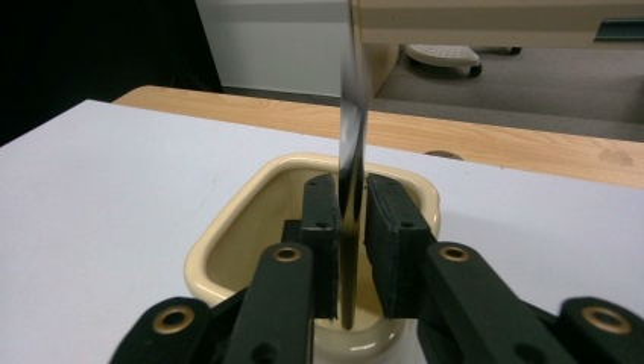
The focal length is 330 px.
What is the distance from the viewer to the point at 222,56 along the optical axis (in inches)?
61.77

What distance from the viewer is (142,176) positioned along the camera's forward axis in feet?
1.15

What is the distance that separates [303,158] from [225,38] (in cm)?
155.3

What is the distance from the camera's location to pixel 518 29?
3.658 ft

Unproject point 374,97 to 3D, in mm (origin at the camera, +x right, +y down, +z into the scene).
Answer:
(265, -420, 1653)

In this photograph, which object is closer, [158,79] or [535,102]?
[158,79]

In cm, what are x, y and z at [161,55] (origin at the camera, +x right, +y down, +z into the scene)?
(-63.0, -49.9, 129.5)

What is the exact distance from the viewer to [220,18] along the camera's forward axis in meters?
1.45

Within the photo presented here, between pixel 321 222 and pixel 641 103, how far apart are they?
1821 mm

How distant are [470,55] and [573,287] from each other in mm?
1687

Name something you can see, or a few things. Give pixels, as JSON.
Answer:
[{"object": "thin metal utensil", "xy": [351, 152]}]

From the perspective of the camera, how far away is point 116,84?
46.03 inches

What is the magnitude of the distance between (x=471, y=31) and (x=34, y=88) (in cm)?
142.2

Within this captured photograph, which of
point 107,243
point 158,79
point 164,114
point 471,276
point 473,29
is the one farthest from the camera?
point 158,79

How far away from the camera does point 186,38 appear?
1.37 m

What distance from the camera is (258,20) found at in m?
1.40

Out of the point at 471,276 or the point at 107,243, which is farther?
the point at 107,243

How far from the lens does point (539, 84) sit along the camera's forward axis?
153.8cm
